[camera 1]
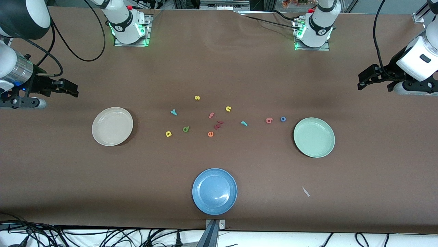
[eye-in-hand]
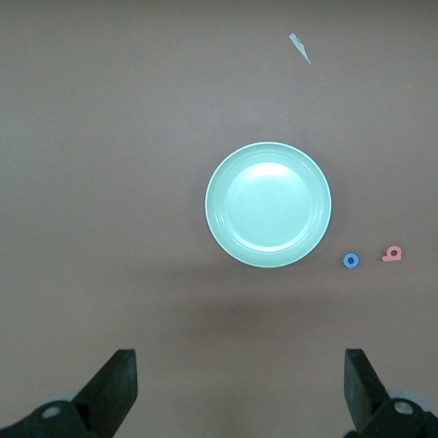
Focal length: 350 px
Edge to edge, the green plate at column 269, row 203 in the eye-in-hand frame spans 19.8 cm.
